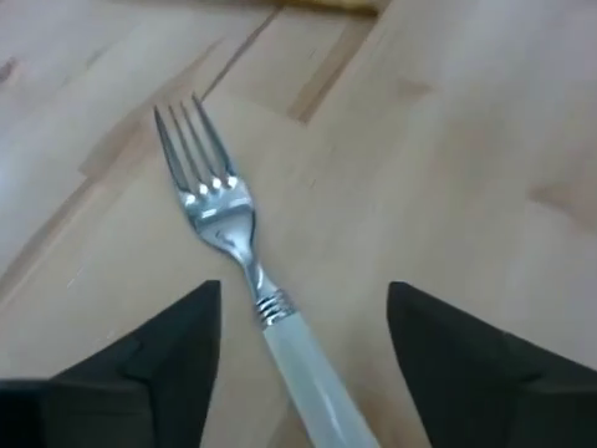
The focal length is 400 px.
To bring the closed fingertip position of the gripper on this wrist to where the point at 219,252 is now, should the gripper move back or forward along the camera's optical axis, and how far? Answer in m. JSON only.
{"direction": "forward", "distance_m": 0.029}

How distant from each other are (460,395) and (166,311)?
0.194ft

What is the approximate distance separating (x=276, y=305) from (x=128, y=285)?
0.05 m

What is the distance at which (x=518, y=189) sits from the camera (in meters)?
0.16

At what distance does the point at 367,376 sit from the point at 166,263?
7.5 cm

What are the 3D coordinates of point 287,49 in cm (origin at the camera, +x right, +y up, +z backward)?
(-0.5, 8.1, -18.6)

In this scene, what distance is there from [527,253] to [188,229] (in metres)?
0.12

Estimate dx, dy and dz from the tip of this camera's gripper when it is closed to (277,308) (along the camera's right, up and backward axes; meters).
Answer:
(-0.009, -0.007, -0.022)

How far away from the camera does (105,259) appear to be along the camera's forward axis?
133mm

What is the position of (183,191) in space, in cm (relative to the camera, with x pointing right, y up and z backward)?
(-4.3, 1.2, -14.7)

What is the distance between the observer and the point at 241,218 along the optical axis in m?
0.14

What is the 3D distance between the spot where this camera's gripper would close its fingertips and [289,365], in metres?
0.03

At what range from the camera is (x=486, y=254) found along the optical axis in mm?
148

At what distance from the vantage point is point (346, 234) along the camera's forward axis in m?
0.15

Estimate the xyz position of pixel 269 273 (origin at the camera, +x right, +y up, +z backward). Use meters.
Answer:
(-0.010, -0.017, -0.137)

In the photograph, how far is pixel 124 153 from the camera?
15.3 centimetres

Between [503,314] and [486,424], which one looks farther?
[503,314]

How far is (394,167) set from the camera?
0.531ft

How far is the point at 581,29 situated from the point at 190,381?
9.64 inches

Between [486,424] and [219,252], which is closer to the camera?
[486,424]

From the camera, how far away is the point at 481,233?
152 millimetres

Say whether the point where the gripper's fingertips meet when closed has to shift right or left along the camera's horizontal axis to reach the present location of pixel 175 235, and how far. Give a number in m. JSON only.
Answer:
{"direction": "left", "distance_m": 0.046}

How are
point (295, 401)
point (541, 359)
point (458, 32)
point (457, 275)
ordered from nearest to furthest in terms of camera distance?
point (541, 359) < point (295, 401) < point (457, 275) < point (458, 32)

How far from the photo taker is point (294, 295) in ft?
0.44

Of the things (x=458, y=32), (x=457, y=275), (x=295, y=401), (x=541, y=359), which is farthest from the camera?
(x=458, y=32)

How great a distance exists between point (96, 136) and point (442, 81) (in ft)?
0.49

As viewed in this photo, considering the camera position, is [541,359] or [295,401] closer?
[541,359]
